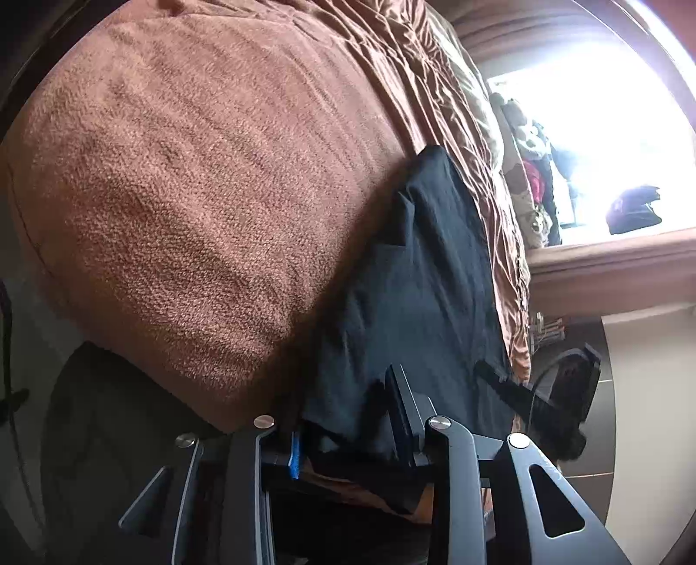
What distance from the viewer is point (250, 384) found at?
98mm

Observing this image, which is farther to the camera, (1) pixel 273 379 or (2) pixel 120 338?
(1) pixel 273 379

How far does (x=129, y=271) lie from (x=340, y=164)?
0.462ft

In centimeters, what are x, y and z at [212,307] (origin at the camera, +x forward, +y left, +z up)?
(8.7, 4.8, -0.2)

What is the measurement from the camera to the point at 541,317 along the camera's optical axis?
1.51 meters

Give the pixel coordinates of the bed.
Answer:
[435,65]

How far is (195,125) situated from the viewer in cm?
8.2

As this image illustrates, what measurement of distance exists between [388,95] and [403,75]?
0.562 ft

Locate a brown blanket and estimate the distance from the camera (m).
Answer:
(173, 173), 0.073 m

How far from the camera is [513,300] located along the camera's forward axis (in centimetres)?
67.8

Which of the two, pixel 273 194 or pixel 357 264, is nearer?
pixel 273 194

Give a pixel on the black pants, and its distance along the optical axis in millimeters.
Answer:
(417, 283), 172 millimeters

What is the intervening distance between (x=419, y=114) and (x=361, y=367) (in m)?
0.41

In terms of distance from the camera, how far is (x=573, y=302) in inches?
57.60

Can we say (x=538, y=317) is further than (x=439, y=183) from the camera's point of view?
Yes

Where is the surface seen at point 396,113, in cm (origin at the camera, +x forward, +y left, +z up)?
(26.1, -5.8, 22.5)

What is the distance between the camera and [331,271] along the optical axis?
0.14 metres

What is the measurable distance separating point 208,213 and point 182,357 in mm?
53

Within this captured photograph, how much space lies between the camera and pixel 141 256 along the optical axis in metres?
0.07

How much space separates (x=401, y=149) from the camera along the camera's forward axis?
0.808 ft
